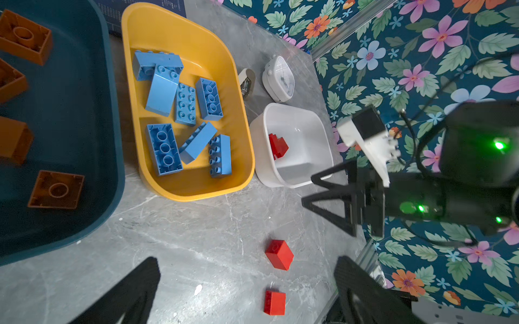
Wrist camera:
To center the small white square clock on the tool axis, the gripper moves 63mm to the right and 59mm up.
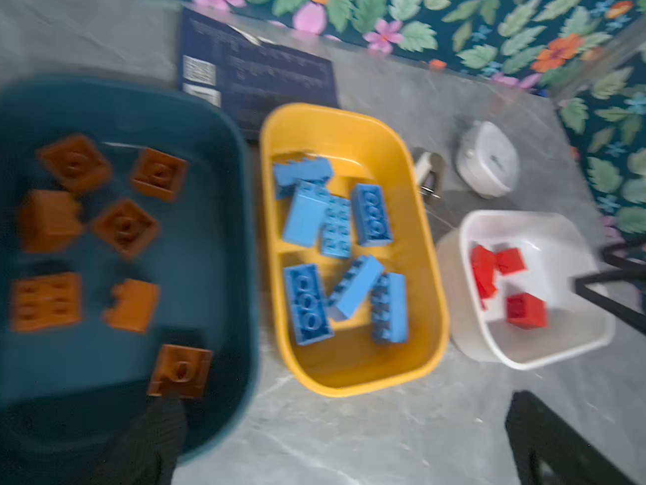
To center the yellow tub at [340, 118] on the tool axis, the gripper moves 15mm to the left and 20mm up.
